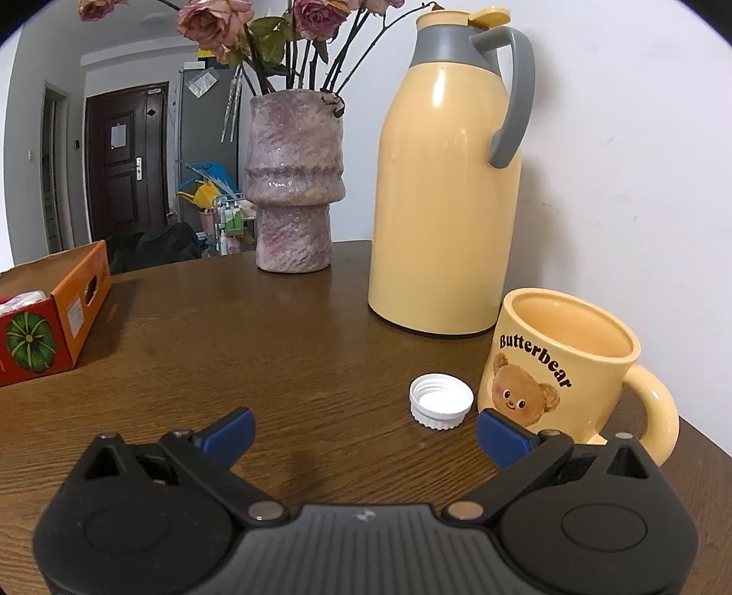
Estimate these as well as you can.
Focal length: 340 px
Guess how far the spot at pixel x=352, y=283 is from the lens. Depth: 424 millimeters.
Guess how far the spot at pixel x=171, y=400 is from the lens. Depth: 209 millimeters.
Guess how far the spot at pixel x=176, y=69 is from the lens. Depth: 2831 millimeters.
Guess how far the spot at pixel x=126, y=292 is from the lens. Depth: 373 millimeters.
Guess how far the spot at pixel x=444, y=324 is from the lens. Depth: 306 millimeters.
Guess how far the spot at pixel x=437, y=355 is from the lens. Depth: 286 millimeters.
